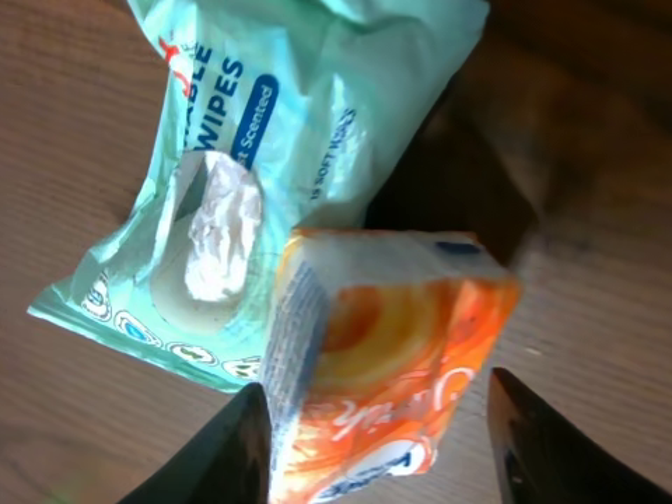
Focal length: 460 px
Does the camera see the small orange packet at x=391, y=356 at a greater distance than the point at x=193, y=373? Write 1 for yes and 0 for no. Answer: 0
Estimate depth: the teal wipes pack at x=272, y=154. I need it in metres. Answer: It's roughly 0.089 metres from the lens.
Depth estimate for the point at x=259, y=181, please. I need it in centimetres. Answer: I'd say 9.1 centimetres.
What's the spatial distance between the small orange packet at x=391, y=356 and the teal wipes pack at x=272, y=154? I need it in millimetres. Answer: roughly 46 millimetres
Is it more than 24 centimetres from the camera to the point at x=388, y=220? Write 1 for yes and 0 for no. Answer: 0
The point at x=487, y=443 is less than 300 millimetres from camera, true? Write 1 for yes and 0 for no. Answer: 1
